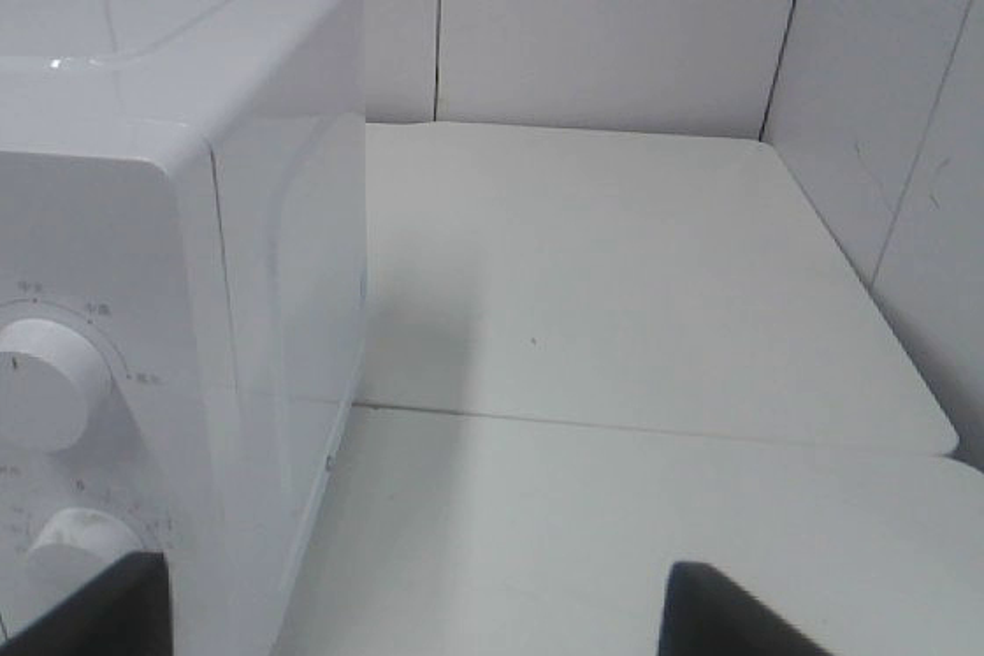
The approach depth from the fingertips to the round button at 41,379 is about 6 in.
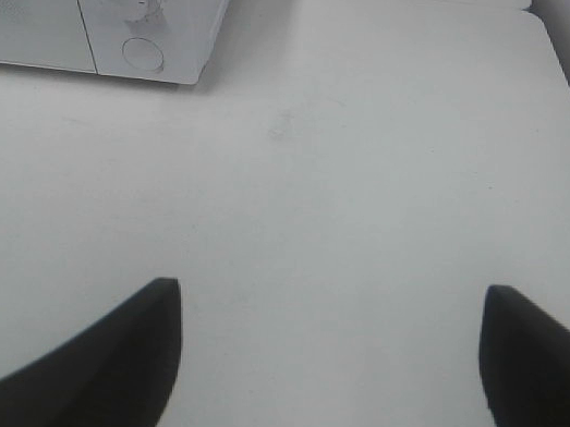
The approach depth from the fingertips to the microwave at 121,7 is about 14 in.
